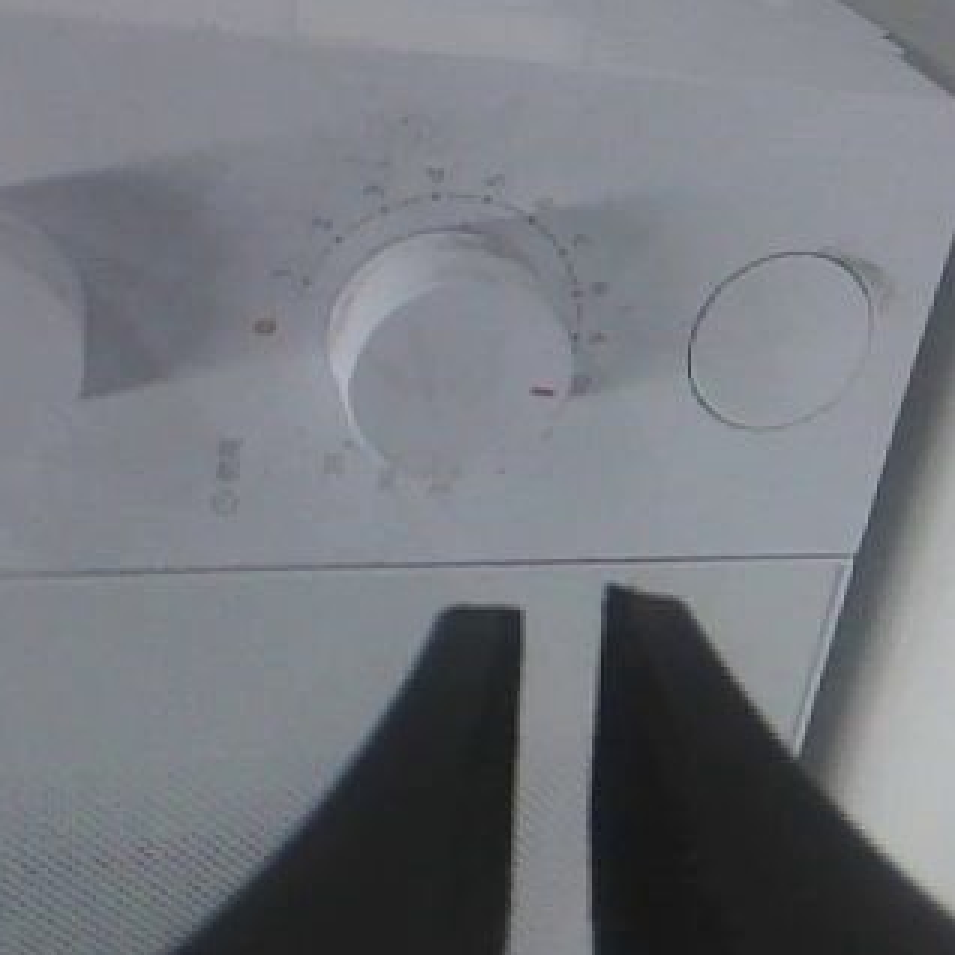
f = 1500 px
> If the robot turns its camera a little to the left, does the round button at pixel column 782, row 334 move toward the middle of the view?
no
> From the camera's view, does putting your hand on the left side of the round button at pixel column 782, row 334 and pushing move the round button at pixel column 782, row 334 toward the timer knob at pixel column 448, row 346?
no
